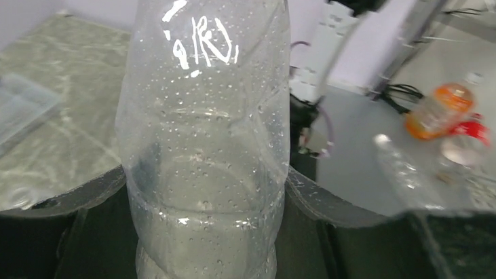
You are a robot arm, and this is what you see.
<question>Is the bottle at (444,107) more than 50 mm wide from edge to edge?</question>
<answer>Yes.</answer>
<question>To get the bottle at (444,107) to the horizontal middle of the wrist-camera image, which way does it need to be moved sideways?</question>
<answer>Left.</answer>
